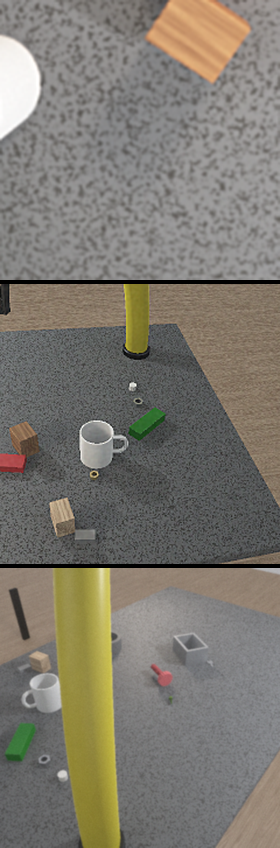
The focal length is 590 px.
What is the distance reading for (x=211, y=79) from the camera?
392 millimetres

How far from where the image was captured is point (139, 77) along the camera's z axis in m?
0.46

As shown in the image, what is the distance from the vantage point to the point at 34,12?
0.46 metres

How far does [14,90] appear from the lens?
0.42 meters

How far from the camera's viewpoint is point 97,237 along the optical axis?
1.664 ft

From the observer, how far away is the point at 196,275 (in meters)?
0.51
